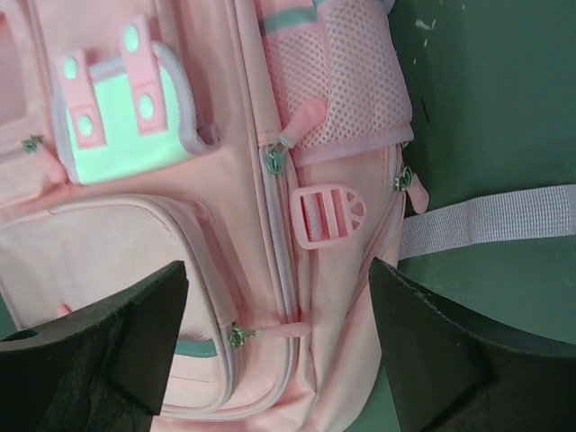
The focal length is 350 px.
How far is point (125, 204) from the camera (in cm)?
19.6
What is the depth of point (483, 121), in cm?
19.8
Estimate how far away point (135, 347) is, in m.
0.10
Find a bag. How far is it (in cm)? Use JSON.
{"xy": [180, 252], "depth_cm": 18.4}
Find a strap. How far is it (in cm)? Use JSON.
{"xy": [490, 220], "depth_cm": 20.0}
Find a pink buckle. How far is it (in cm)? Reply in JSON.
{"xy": [329, 215], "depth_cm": 17.8}
